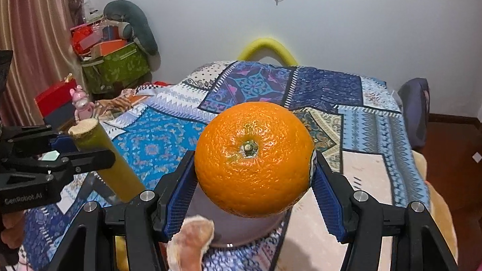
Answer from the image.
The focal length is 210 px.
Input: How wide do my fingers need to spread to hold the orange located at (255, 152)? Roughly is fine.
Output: 6 cm.
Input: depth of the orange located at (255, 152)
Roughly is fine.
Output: 9 cm.
